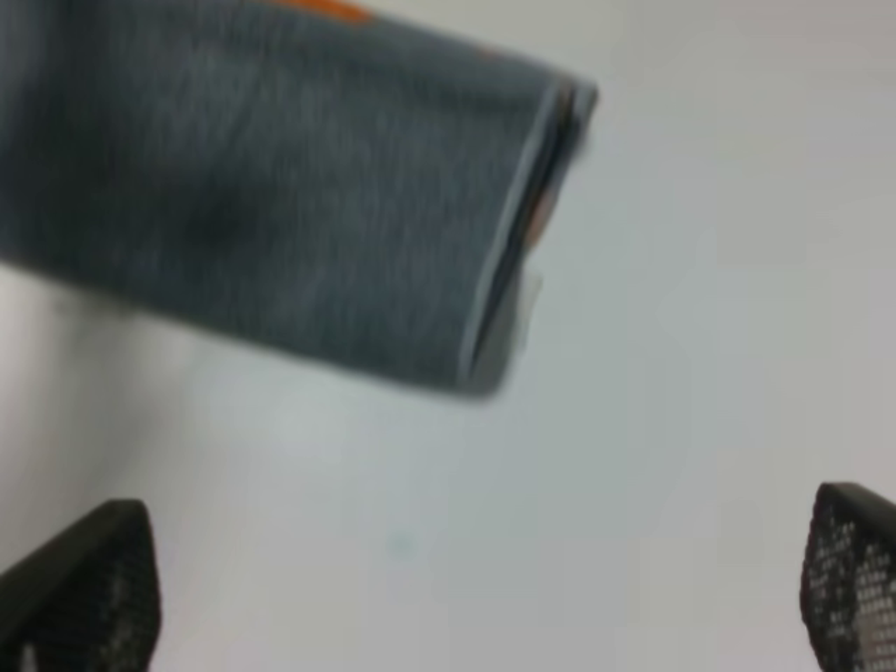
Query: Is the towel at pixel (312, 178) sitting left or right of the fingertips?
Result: Left.
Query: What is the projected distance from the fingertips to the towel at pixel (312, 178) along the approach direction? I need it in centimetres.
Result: Approx. 31.4cm.
